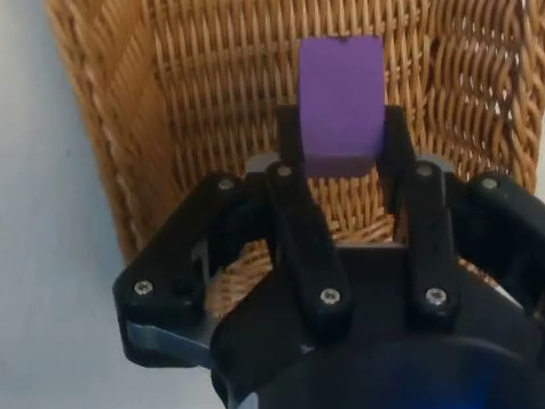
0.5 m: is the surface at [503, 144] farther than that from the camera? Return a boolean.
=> false
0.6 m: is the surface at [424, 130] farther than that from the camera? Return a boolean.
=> false
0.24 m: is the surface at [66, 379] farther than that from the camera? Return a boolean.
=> true
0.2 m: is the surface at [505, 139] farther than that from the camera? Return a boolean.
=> true
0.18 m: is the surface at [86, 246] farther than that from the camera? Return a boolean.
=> true
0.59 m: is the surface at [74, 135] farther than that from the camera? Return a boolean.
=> false
